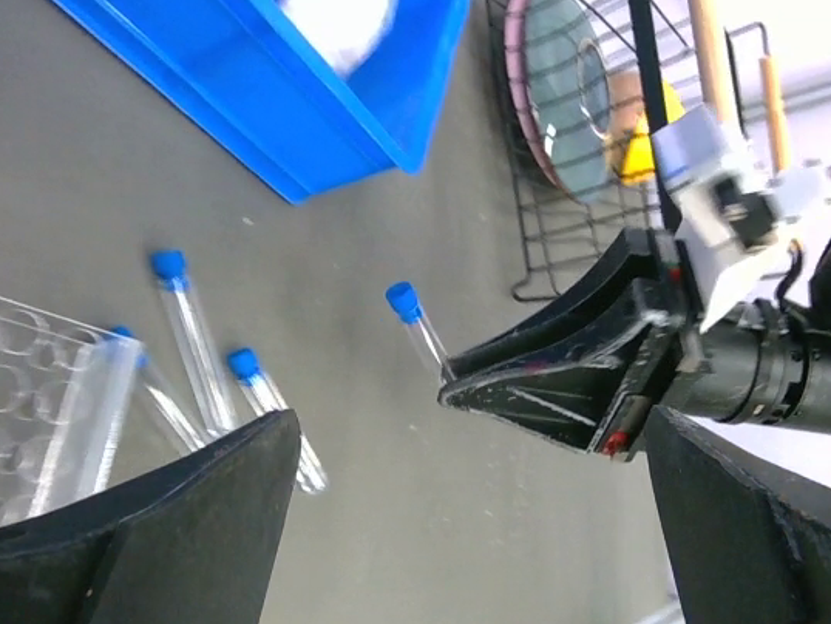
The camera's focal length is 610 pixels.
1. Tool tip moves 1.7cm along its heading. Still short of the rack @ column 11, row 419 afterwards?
yes
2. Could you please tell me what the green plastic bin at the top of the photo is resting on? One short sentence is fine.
The bin is actually blue, and it is resting on a grey surface.
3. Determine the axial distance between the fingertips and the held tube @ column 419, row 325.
Around 10.4cm forward.
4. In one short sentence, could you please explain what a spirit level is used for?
A spirit level is used to check whether a surface is perfectly horizontal or vertical.
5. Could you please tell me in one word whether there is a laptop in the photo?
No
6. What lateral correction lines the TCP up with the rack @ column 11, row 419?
Around 16.3cm to the left.
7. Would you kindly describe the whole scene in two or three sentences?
A black robotic gripper holds a clear tube with a blue cap above a grey surface, where three similar tubes lie near a clear rack with round holes. A blue plastic bin sits at the top, and a dark wire rack holding dishes and other items is at the upper right. Two dark gripper fingers reach in from the bottom corners.
